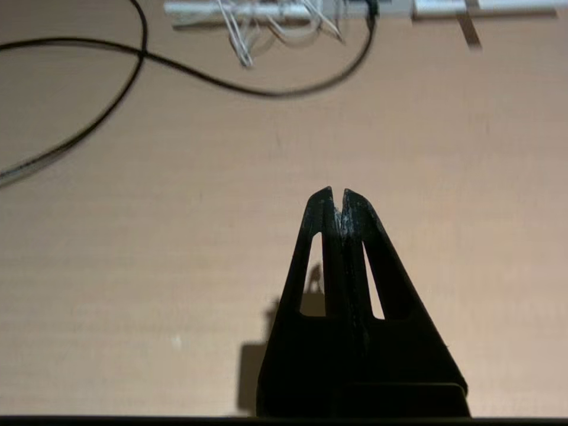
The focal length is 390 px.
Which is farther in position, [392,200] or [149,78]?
[149,78]

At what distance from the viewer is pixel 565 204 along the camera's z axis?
293mm

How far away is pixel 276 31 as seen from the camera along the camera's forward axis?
44.8cm

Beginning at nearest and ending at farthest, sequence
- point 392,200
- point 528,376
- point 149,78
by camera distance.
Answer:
point 528,376
point 392,200
point 149,78

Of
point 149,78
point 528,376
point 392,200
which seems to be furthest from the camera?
point 149,78

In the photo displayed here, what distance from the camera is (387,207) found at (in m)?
0.312

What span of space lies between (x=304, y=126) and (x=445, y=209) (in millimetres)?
148

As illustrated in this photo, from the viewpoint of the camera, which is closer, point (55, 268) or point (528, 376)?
point (528, 376)

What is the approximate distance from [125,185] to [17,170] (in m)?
0.114

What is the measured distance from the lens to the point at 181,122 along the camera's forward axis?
38.5 cm

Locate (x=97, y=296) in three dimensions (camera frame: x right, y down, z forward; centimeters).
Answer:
(-14.6, 6.6, 31.0)

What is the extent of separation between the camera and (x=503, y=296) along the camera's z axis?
0.871 ft

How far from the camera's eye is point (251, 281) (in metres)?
0.298

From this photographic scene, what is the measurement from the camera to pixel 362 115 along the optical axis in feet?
1.185

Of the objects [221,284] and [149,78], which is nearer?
[221,284]

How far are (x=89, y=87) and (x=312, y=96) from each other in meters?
0.241

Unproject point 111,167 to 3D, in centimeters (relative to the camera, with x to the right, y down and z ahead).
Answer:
(-16.1, -4.3, 37.0)

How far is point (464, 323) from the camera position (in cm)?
26.0

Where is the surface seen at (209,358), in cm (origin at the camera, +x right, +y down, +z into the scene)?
(-5.2, 10.4, 27.5)

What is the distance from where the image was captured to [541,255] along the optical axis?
10.89 inches

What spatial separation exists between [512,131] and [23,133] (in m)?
0.473

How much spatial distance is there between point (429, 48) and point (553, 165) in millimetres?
174

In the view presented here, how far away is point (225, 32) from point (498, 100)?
1.019 ft
